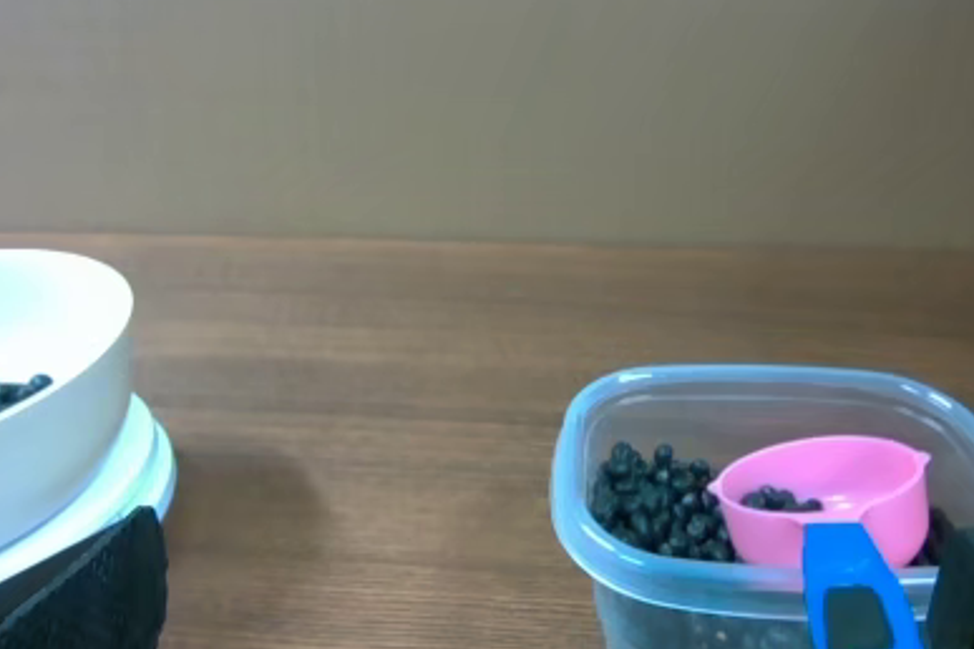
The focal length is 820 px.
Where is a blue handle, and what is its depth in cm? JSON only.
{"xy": [859, 610], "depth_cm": 20.5}
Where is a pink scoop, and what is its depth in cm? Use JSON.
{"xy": [854, 471], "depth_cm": 32.2}
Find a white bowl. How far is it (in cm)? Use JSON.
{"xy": [8, 315], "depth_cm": 37.4}
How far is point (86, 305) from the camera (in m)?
0.360
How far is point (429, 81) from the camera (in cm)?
58.9
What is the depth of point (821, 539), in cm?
24.4
